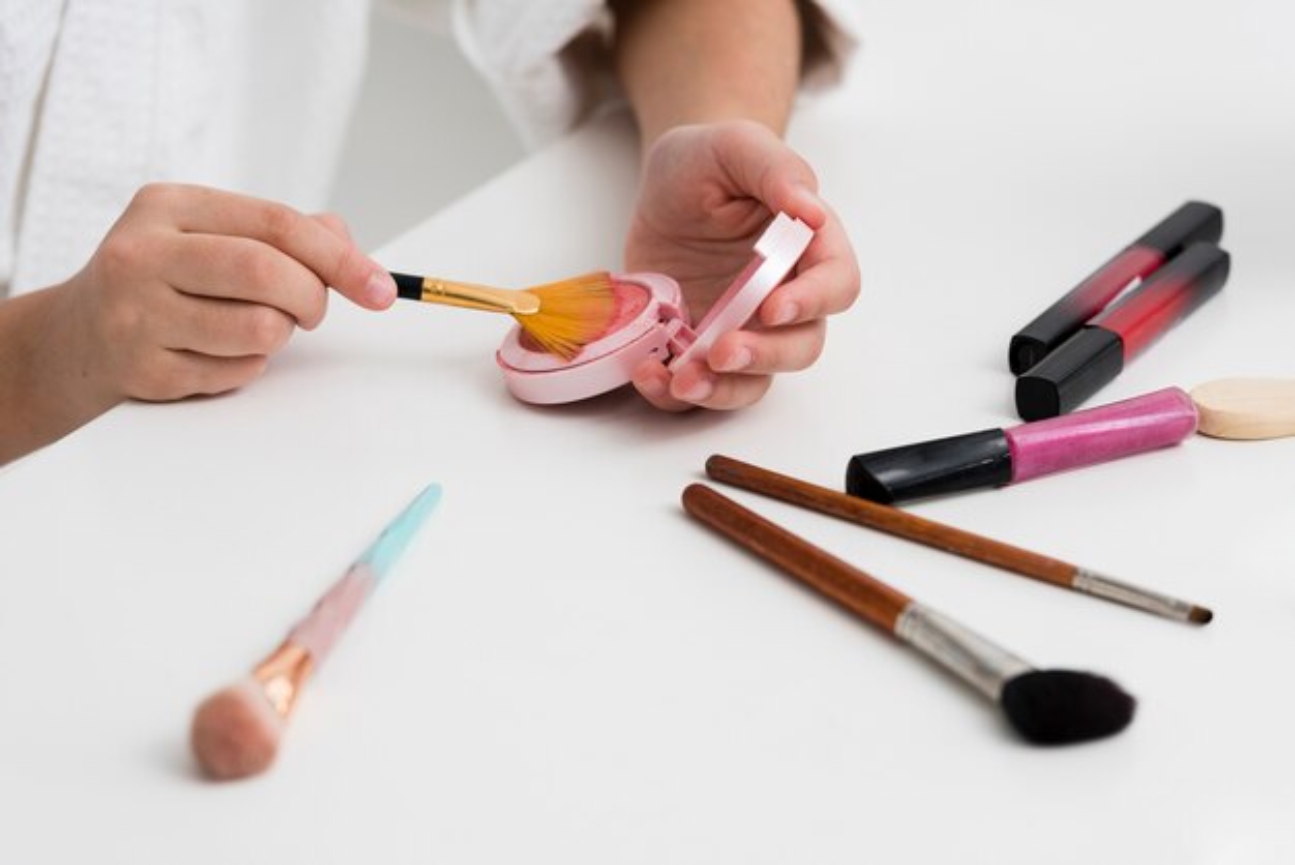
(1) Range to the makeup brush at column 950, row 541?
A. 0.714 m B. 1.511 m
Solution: A
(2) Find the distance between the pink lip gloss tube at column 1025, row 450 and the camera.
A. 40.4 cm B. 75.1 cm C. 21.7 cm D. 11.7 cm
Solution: B
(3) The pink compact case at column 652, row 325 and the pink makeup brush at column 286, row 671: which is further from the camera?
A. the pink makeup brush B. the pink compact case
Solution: B
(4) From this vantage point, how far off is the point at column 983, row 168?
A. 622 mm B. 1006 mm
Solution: B
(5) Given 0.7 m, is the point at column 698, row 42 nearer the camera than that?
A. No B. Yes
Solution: A
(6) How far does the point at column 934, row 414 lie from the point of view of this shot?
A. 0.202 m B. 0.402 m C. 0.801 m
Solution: C
